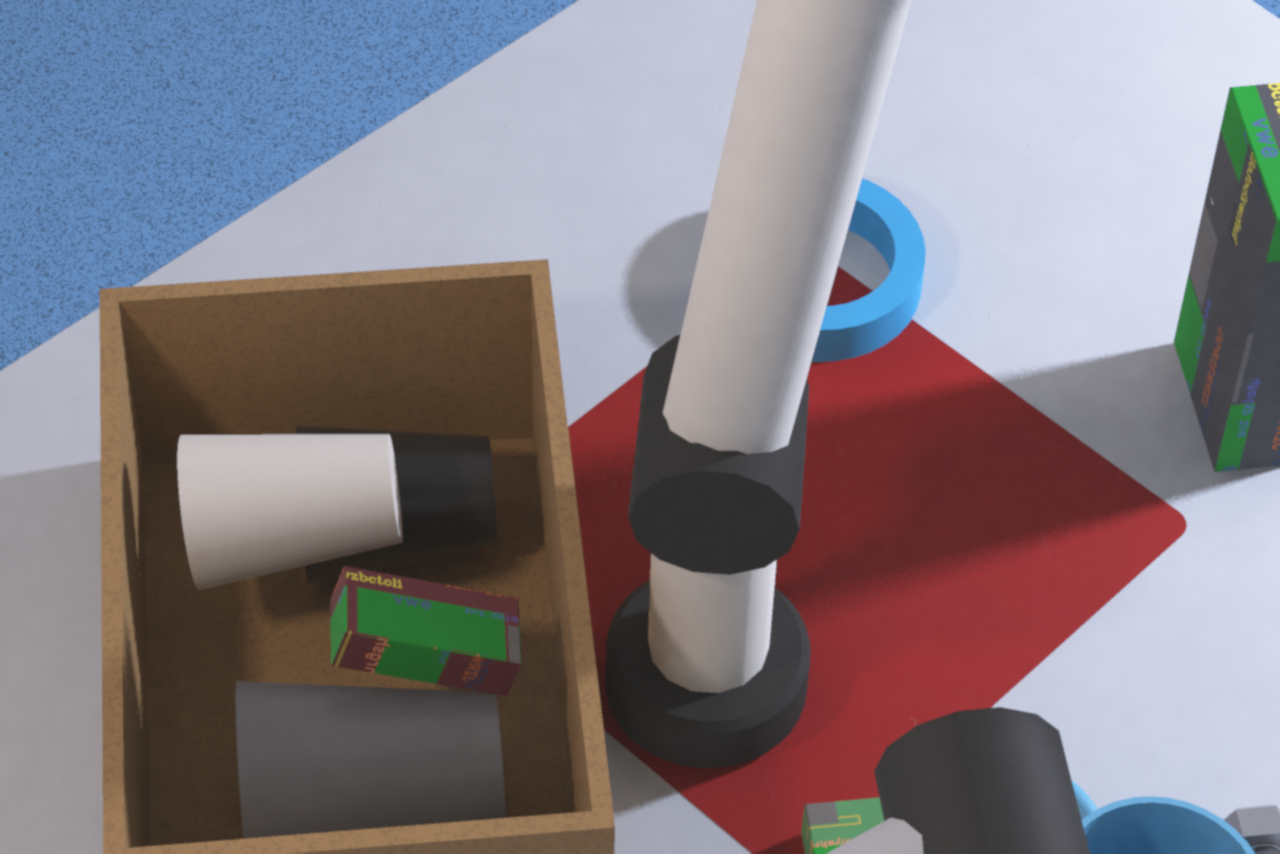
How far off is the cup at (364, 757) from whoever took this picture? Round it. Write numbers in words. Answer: one hundred thirty-nine centimetres
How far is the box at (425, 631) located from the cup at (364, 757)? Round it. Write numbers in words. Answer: six centimetres
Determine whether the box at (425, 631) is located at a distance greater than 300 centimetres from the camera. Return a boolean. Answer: false
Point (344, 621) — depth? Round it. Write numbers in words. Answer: one hundred thirty-nine centimetres
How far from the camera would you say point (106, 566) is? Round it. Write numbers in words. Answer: one hundred forty centimetres
